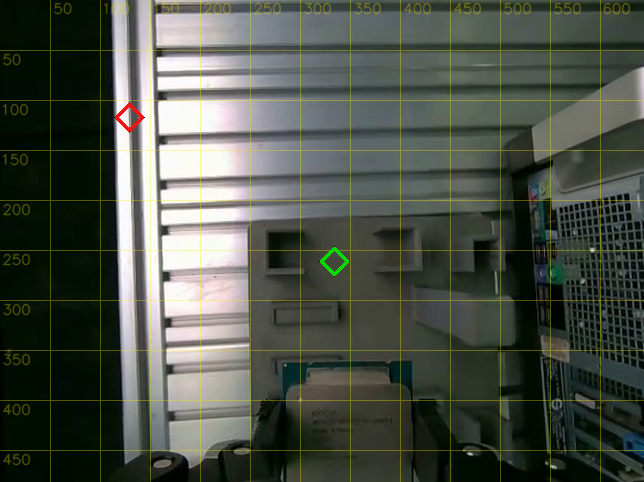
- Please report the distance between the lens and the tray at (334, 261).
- approximately 38.5 cm
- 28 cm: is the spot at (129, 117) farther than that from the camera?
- yes
